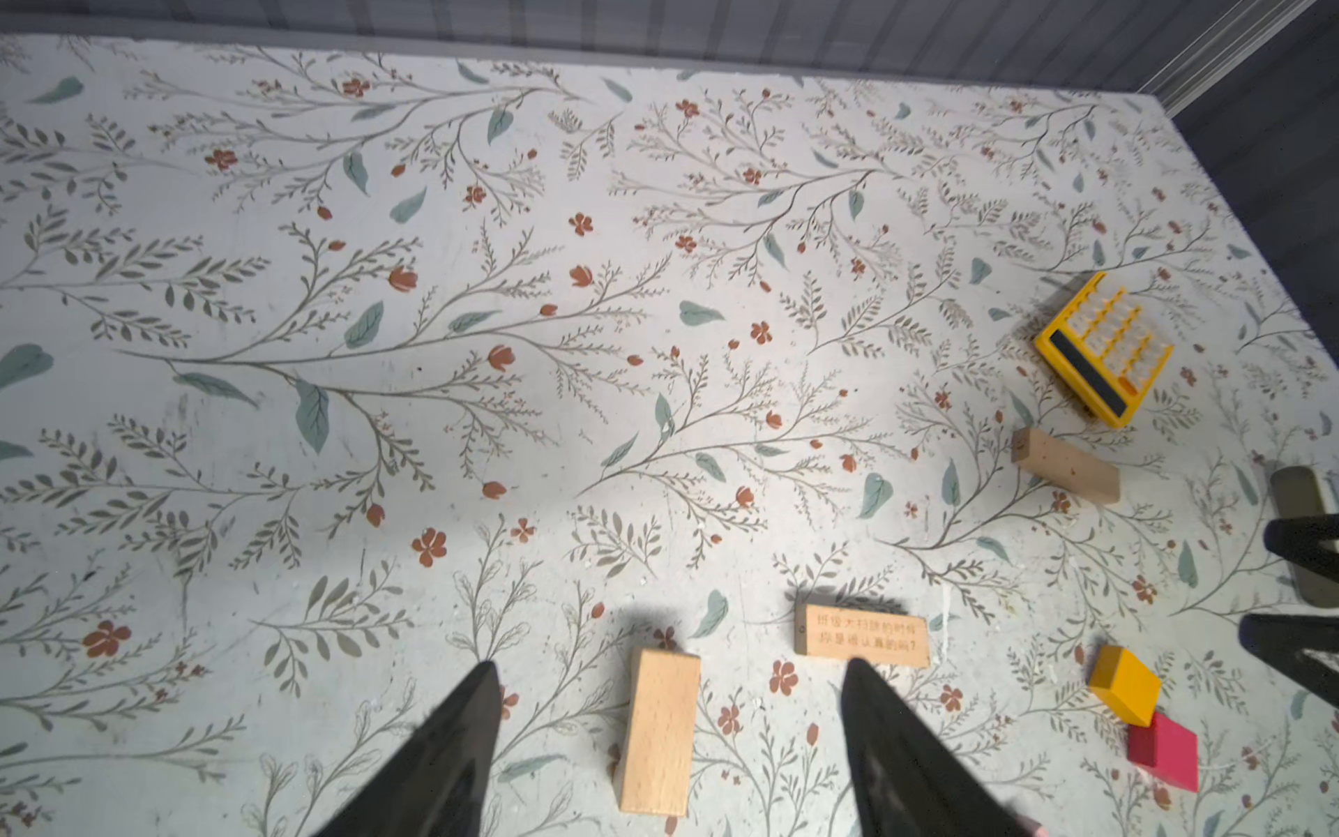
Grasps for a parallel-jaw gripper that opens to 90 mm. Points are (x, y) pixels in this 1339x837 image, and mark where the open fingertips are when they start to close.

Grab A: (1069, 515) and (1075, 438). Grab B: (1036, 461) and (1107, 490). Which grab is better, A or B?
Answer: A

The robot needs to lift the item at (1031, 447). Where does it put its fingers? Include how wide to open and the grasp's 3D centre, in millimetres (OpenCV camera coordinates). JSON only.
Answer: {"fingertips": [[1050, 506], [1065, 432]], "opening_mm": 63, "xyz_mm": [282, 33, 342]}

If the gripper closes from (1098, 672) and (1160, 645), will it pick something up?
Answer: No

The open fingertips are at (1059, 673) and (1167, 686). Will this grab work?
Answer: Yes

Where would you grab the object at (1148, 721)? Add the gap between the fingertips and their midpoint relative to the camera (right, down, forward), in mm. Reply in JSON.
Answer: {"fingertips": [[1130, 638], [1132, 796]], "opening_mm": 86, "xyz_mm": [286, 170, 291]}

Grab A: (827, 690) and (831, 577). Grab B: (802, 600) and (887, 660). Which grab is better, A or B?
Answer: A

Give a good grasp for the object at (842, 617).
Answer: [[855, 590], [858, 681]]

